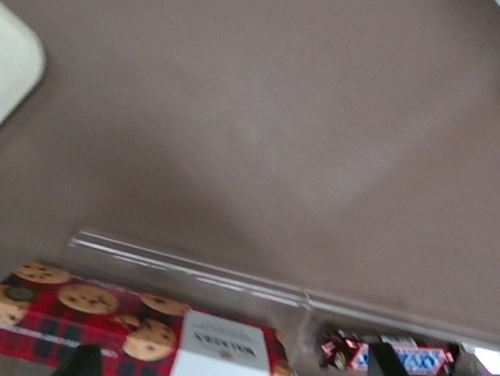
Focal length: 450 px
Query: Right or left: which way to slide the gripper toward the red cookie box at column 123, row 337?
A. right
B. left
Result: B
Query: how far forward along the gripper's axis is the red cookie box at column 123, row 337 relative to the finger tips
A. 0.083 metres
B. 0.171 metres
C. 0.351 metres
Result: B
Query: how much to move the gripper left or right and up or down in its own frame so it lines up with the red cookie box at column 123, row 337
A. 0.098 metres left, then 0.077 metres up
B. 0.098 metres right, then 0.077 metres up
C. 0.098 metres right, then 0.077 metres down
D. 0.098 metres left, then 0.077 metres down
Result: D
